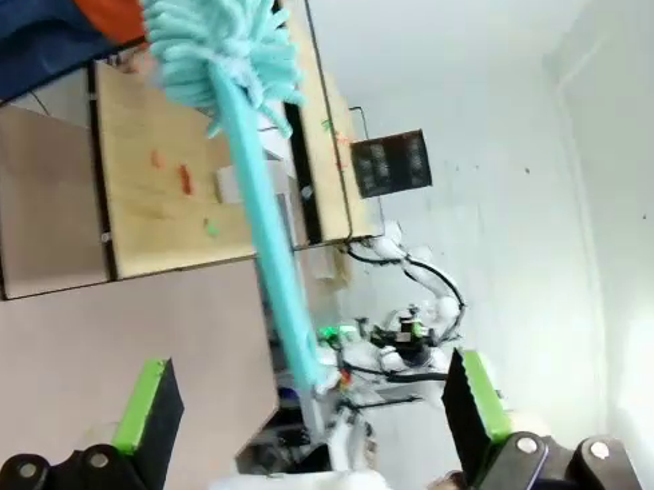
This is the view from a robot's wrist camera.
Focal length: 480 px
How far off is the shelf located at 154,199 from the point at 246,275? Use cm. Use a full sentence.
As the crow flies, the point at 246,275 to the shelf located at 154,199 is 76.9 cm.
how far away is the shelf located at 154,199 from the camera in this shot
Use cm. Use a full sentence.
Looking through the camera, the shelf located at 154,199 is about 46.1 cm away.
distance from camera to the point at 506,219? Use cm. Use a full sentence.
Looking through the camera, the point at 506,219 is about 398.3 cm away.
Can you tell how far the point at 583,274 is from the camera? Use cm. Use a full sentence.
The camera is separated from the point at 583,274 by 373.8 cm.
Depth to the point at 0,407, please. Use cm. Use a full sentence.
The point at 0,407 lies at roughly 38.6 cm from the camera.
